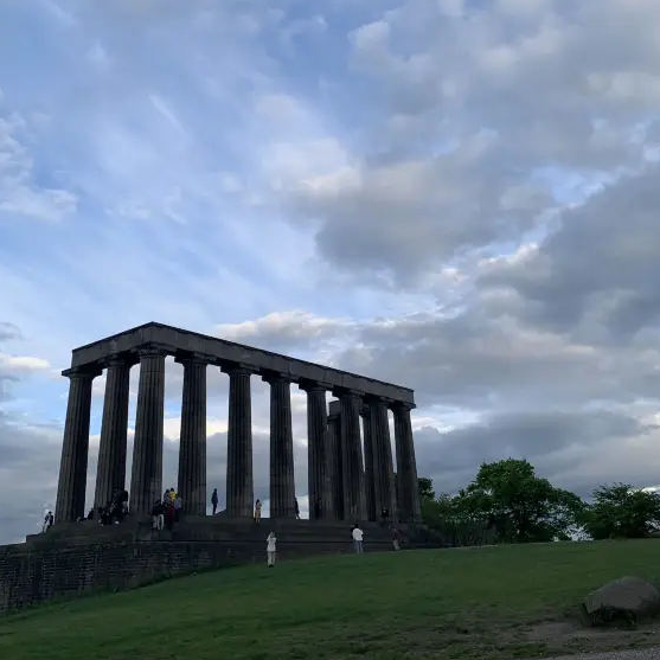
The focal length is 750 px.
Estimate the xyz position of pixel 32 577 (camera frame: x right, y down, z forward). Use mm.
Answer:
(-15780, 13150, 39798)

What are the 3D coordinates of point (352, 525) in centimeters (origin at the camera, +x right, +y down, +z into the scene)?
(149, 1306, 5023)

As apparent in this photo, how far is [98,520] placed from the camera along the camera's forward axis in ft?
142

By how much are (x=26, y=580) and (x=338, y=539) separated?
18.0m

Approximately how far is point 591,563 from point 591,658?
12.6 m

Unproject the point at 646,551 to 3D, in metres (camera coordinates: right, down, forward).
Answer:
(11.62, 8.15, 27.83)

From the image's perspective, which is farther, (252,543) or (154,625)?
(252,543)

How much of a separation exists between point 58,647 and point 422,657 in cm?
1021

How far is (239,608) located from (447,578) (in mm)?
7074

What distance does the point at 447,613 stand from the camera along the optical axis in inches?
780

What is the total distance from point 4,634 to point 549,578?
60.1 ft

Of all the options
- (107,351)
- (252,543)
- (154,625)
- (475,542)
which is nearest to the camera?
(154,625)

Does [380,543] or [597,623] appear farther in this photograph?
[380,543]

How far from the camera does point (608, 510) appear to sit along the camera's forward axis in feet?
139

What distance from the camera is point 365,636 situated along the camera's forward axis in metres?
18.3

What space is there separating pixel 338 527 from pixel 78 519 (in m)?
17.1

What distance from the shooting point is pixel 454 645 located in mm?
16992

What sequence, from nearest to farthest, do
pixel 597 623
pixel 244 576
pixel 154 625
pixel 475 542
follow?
pixel 597 623 < pixel 154 625 < pixel 244 576 < pixel 475 542

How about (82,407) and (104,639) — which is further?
(82,407)

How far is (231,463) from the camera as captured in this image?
48808 mm

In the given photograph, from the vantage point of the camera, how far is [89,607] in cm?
3153

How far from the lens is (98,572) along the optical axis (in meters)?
37.3

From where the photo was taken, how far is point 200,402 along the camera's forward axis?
47.8m
